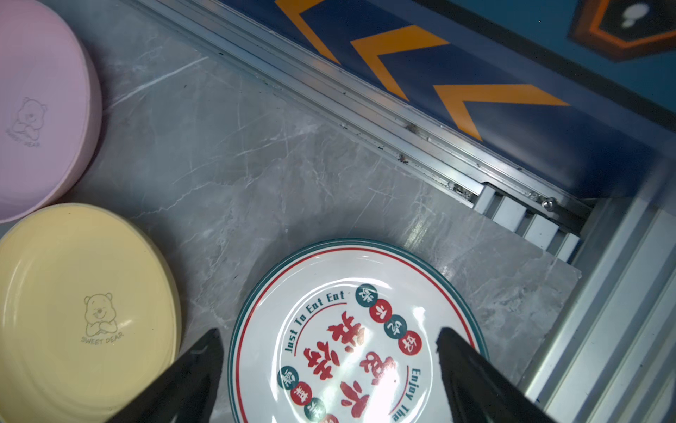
**Right or left: which direction should I push the pale yellow plate at x=90, y=312 to widen its gap from the photo's centre line?
A: left
B: right**
A

**To get the pale yellow plate at x=90, y=312 more centred, should the arm rotate the camera a bit right?
A: no
B: yes**
A

